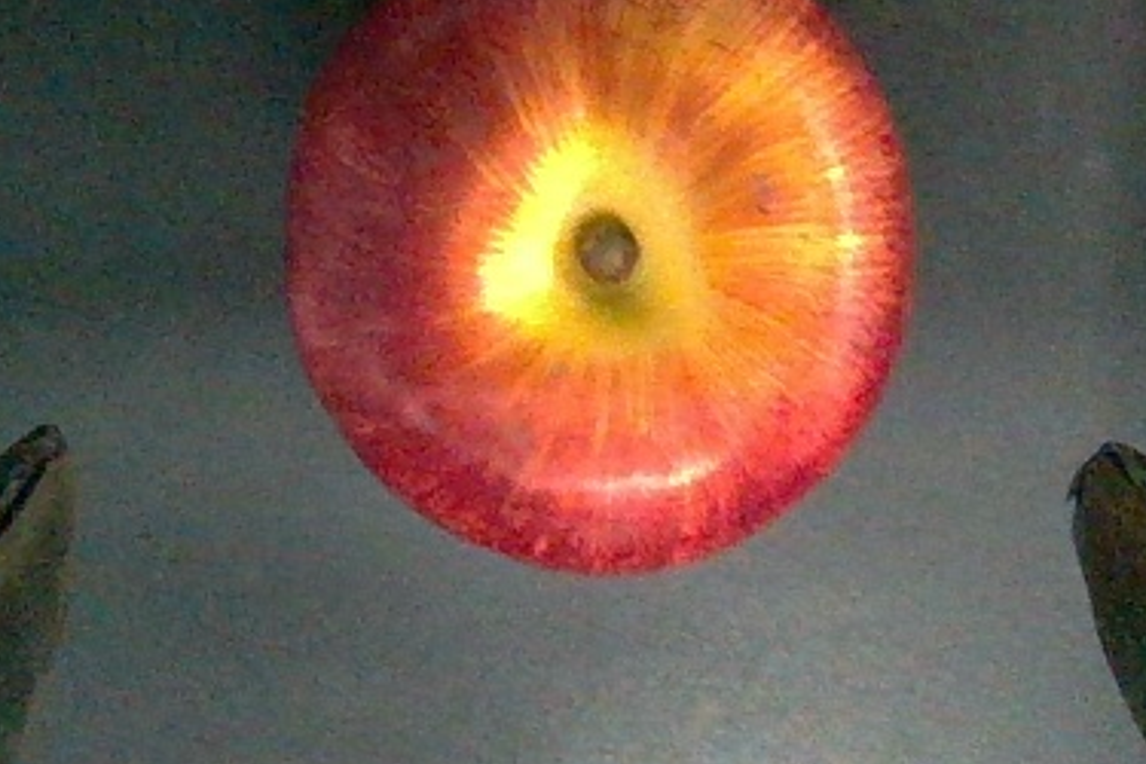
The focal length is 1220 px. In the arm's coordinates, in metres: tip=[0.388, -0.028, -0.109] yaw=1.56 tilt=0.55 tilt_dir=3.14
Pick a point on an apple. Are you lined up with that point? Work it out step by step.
Apple: at (600, 252)
Where the gripper would land: (546, 424)
Gap right in the image: about 0.006 m
Gap up in the image: about 0.019 m
Image right, in the arm's axes = (cos(yaw), sin(yaw)) = (cos(1.56), sin(1.56)) = (0.011, 1.000)
Image up, in the arm's axes = (-sin(yaw), cos(yaw)) = (-1.000, 0.011)
Move = gap right * image right + gap up * image up = 0.006 * (0.011, 1.000) + 0.019 * (-1.000, 0.011) = (-0.019, 0.006) m
Goal = tip + move = (0.388, -0.028) + (-0.019, 0.006) = (0.369, -0.022) m
Length of the move = sqrt((-0.019)^2 + 0.006^2) = 0.01992 m
Lined up (within 0.02 m)? 0.01992 < 0.02, so yes
